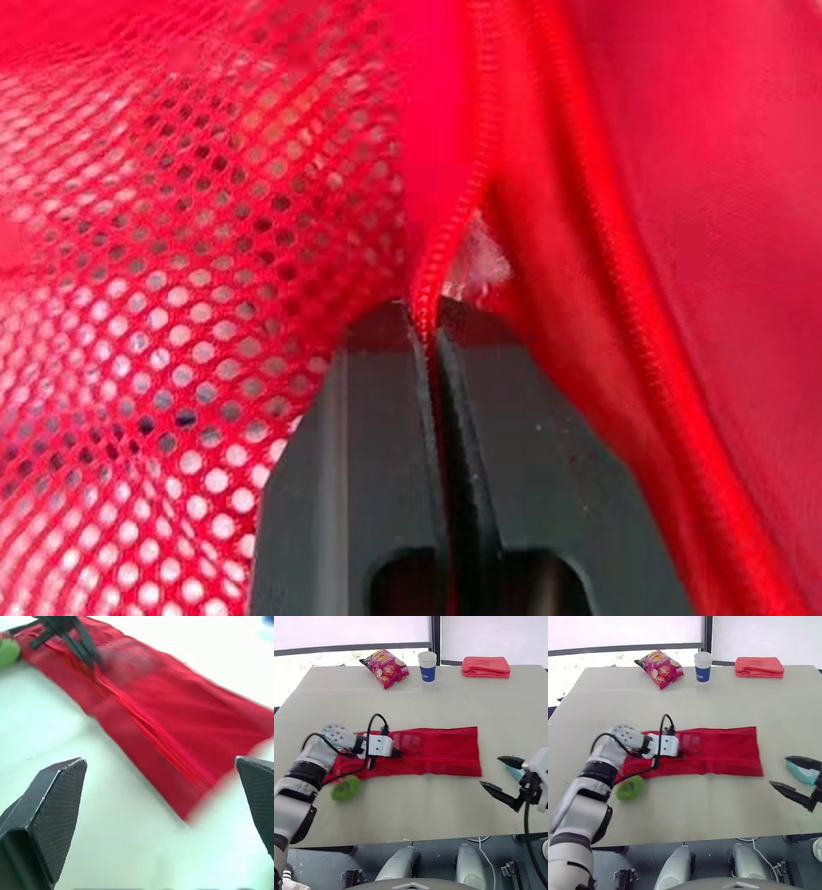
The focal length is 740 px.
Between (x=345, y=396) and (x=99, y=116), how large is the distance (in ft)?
0.251

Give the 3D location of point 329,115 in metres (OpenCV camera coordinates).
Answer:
(-0.012, -0.029, 0.107)

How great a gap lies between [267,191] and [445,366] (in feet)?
0.149

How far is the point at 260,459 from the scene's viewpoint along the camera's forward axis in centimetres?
9.7

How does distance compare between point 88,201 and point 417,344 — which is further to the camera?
point 88,201

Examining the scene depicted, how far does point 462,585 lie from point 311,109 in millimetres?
70

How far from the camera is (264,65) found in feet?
0.363

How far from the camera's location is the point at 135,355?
0.102 meters

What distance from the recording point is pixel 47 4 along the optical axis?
0.429 ft

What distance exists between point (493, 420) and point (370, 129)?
5.4 centimetres

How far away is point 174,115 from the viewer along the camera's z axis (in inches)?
4.47

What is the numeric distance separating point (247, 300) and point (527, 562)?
0.185 ft

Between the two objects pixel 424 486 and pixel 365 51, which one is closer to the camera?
pixel 424 486

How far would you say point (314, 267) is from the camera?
0.336 ft

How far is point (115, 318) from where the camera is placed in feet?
0.343

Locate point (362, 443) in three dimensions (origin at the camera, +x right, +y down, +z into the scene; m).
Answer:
(-0.005, 0.012, 0.066)

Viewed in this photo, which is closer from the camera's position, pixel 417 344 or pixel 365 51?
pixel 417 344

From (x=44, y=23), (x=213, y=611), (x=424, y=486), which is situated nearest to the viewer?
(x=424, y=486)

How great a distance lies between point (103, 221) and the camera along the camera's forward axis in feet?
0.362

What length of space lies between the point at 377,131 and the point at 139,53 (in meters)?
0.047

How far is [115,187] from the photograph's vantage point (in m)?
0.112

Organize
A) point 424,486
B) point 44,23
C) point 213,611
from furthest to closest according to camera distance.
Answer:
point 44,23, point 213,611, point 424,486

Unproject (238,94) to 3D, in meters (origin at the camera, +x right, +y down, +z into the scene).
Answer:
(-0.027, -0.033, 0.111)
